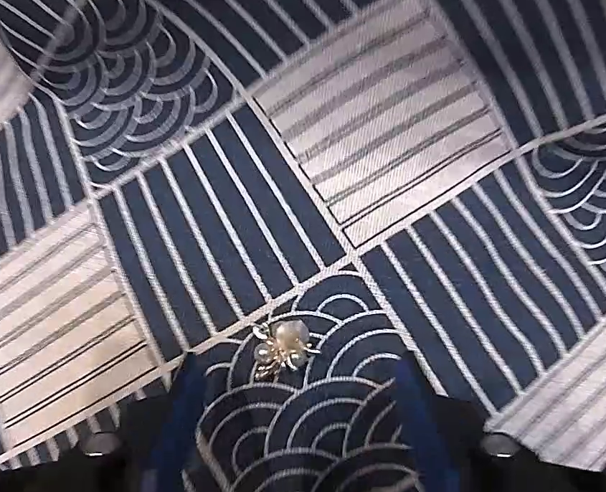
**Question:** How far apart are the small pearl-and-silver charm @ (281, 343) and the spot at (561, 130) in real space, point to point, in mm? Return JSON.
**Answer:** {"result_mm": 125}

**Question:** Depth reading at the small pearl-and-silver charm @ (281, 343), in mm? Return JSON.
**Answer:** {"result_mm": 140}

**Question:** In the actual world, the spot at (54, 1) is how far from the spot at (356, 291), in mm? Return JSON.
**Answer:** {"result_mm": 157}

